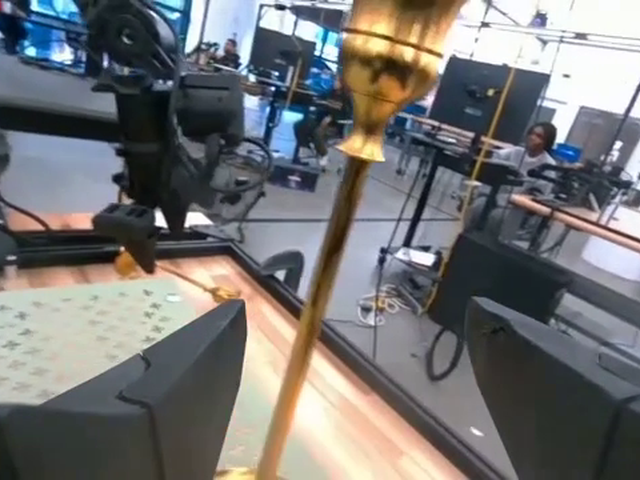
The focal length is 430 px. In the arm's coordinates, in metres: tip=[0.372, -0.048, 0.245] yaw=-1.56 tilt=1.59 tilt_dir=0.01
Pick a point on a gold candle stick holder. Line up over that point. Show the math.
Gold candle stick holder: at (396, 28)
Where the gripper would land: (360, 314)
Offset right in the image ≈ -0.012 m (measured in the arm's xy plane; from this camera angle, the point appears right of the landing spot)
Offset up in the image ≈ 0.001 m
Image right, in the arm's axes = (cos(yaw), sin(yaw)) = (cos(-1.56), sin(-1.56)) = (0.011, -1.000)
Image up, in the arm's axes = (-sin(yaw), cos(yaw)) = (1.000, 0.011)
Move = offset right × image right + offset up × image up = -0.012 × (0.011, -1.000) + 0.001 × (1.000, 0.011) = (0.001, 0.012) m
Goal = tip + move = (0.372, -0.048) + (0.001, 0.012) = (0.373, -0.036) m
Length of the move = √(0.001² + 0.012²) = 0.012 m
Lined up before the move (within 0.02 m)? 0.012 < 0.02, so yes
